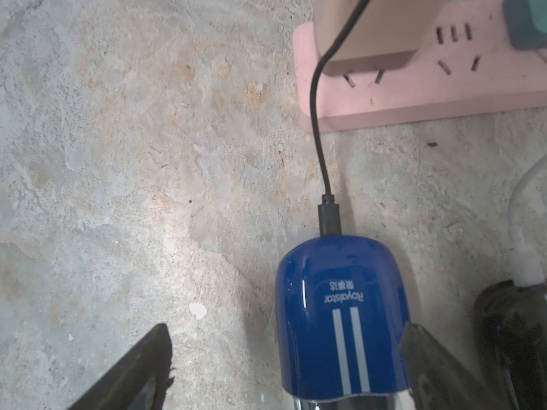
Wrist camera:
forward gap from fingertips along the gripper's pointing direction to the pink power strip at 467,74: 67 mm
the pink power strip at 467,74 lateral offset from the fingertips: 80 mm right
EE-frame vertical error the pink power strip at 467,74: 72 mm up
